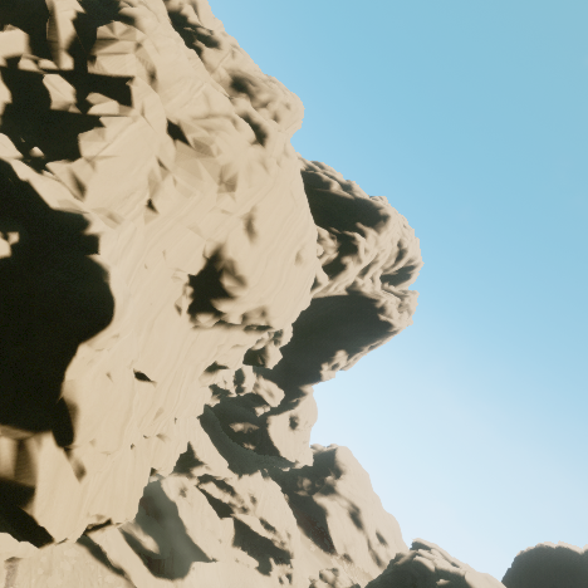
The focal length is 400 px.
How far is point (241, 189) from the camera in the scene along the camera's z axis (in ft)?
66.2

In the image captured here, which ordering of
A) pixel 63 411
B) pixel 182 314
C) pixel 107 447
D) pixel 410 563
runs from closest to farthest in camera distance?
1. pixel 63 411
2. pixel 107 447
3. pixel 182 314
4. pixel 410 563

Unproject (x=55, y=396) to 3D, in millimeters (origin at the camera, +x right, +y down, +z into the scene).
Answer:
(-5732, 2415, 10510)

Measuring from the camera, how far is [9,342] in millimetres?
10544

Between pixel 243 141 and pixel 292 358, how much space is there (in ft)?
125

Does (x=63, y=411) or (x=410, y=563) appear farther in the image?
(x=410, y=563)

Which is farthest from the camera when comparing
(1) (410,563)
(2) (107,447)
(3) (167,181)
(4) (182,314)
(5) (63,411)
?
(1) (410,563)

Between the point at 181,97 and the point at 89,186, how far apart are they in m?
10.4

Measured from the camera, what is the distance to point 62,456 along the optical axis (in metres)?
10.5

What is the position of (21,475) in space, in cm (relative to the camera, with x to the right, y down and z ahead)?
(-578, 383, 947)

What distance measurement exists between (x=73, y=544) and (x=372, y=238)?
3943 cm

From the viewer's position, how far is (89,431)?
10672 mm

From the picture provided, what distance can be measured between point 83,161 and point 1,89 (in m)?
4.50

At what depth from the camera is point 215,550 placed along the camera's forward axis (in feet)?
139

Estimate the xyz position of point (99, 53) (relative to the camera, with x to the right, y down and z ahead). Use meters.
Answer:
(-8.84, -11.15, 18.39)

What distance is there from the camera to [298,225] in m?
26.7

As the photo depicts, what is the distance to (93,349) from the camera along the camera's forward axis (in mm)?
10528

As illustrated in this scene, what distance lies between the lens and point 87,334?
10024mm

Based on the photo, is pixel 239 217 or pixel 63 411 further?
pixel 239 217

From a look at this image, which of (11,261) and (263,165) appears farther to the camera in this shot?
(263,165)

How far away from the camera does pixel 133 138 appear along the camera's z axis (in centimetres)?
1693

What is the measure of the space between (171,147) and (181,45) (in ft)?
40.4

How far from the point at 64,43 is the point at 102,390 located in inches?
623
